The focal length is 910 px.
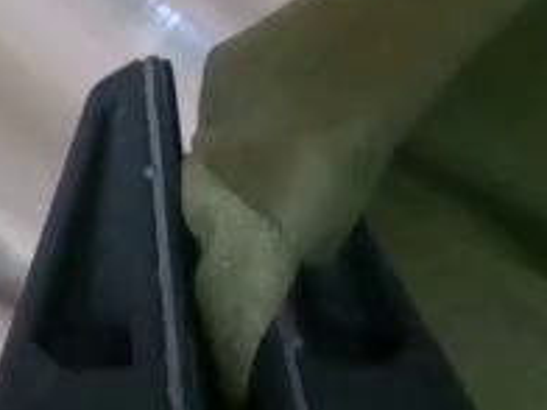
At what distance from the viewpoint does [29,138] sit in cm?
79.2

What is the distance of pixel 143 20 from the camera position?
0.713 meters

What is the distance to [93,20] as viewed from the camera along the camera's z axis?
28.40 inches

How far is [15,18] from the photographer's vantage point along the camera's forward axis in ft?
2.284

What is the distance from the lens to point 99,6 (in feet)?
2.295
